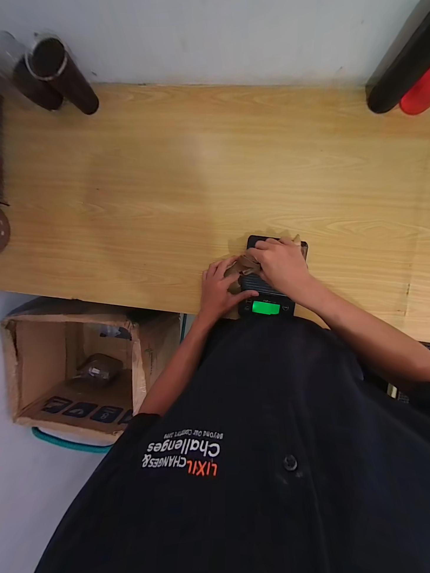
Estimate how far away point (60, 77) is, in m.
0.428
